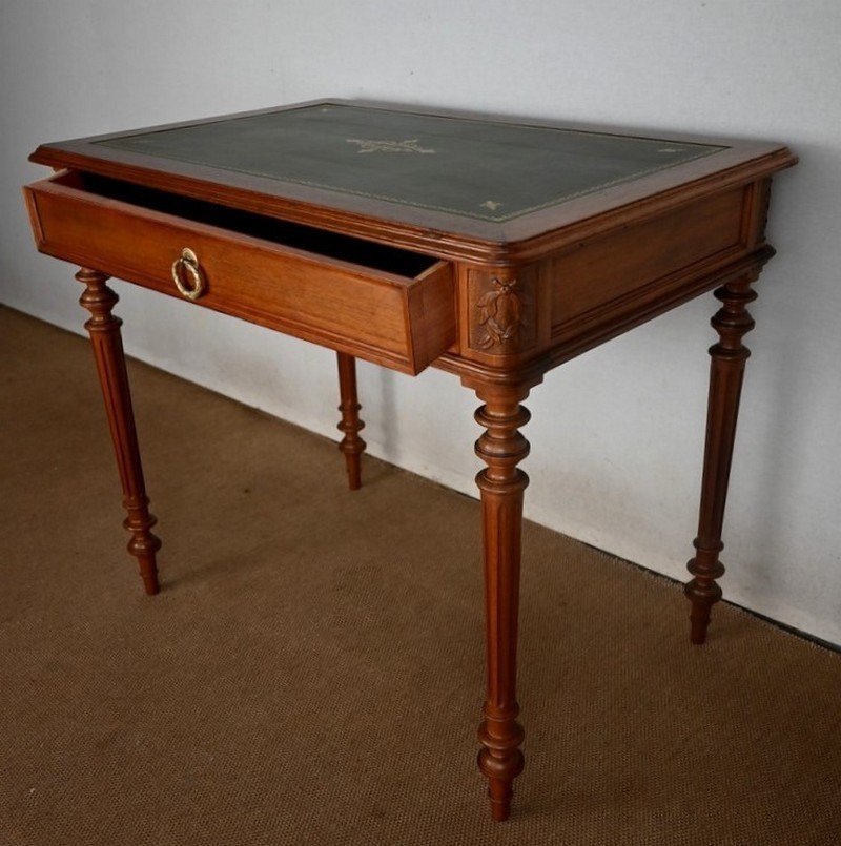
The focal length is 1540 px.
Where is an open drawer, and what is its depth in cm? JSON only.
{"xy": [251, 266], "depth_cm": 195.4}
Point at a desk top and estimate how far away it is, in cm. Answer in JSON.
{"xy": [405, 169], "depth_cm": 202.8}
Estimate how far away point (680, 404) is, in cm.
244.1
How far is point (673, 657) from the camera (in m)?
2.391
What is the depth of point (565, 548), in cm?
270.4
